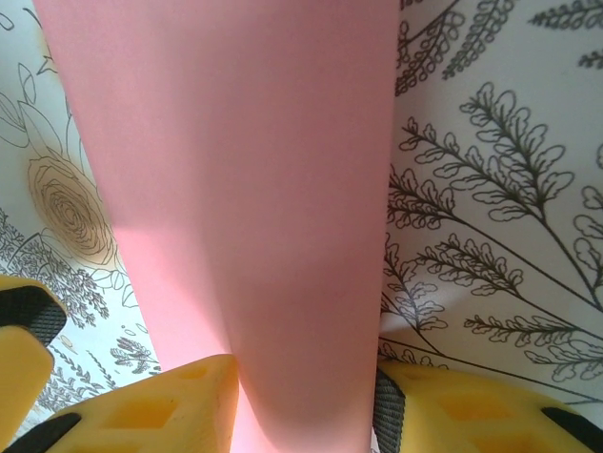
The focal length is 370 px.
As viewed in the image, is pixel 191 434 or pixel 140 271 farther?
pixel 140 271

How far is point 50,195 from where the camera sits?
0.397 ft

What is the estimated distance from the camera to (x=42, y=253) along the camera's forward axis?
0.473ft

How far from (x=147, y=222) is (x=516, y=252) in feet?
0.27

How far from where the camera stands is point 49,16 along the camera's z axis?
8.3 centimetres

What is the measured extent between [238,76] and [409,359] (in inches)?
2.67

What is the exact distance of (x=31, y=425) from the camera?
0.31m

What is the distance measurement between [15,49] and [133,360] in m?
0.12

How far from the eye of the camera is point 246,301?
0.276 feet

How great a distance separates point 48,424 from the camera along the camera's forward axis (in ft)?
0.20

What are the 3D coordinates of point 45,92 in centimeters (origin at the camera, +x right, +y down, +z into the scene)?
(-6.7, -3.5, 9.7)

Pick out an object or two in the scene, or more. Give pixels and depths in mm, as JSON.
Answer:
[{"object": "paper", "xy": [235, 189], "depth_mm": 73}]

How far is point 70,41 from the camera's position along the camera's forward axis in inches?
3.21

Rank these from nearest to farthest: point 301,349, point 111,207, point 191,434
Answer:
point 191,434 → point 301,349 → point 111,207

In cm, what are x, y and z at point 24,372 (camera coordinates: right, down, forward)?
(-6.5, 3.4, 8.7)

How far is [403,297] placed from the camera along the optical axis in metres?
0.07

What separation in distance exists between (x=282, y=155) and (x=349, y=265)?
2.4 centimetres

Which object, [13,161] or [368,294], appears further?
[13,161]
